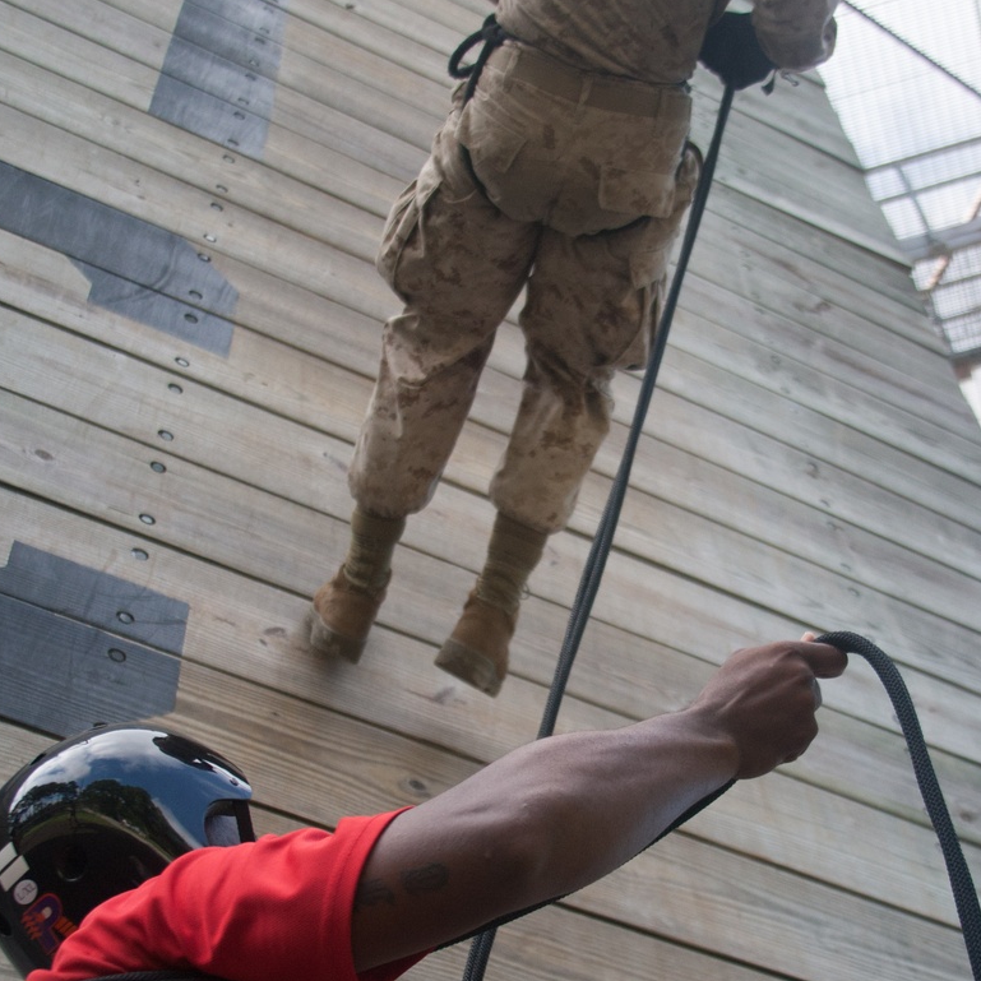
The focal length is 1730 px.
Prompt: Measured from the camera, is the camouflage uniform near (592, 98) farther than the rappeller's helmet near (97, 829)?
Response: yep

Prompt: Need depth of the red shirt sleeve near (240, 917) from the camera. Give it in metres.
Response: 1.39 meters

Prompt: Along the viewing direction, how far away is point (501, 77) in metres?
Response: 2.41 meters

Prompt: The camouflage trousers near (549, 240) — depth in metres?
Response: 2.54 meters

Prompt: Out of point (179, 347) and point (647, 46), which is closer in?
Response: point (647, 46)

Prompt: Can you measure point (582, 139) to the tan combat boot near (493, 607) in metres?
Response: 0.71 meters

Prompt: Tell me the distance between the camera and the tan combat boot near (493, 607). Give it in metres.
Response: 2.67 meters

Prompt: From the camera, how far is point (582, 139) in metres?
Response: 2.38 meters

